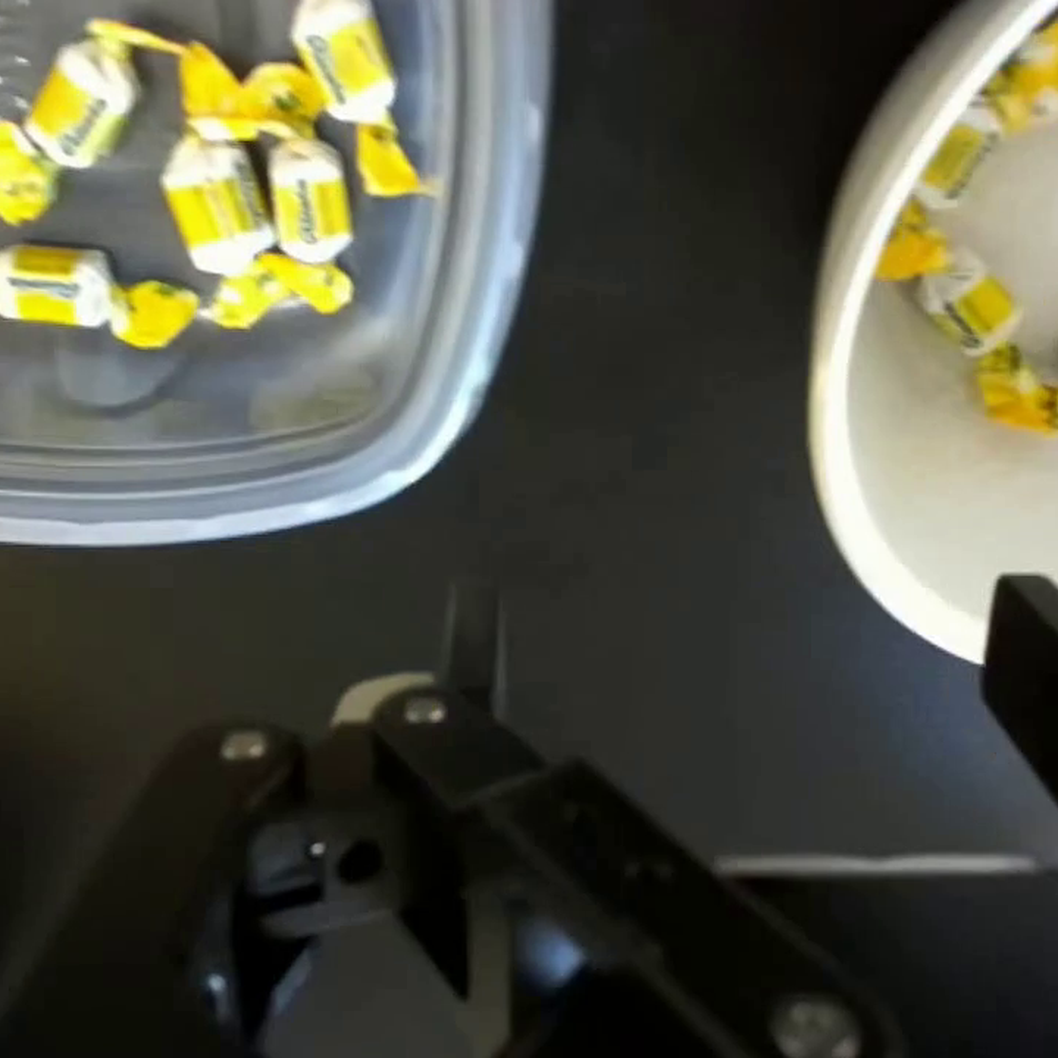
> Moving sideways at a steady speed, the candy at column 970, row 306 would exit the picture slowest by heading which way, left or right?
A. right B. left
B
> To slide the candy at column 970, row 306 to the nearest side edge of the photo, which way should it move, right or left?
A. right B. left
A
